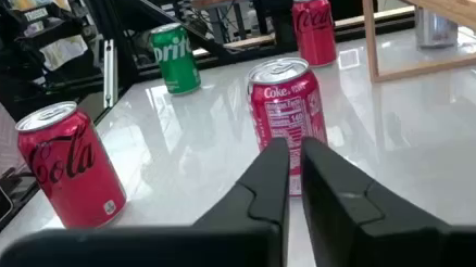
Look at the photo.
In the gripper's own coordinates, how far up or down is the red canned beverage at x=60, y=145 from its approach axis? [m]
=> down: 0.098 meters
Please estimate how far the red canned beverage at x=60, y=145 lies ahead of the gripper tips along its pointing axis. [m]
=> 0.188 meters
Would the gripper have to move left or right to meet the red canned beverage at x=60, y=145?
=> left
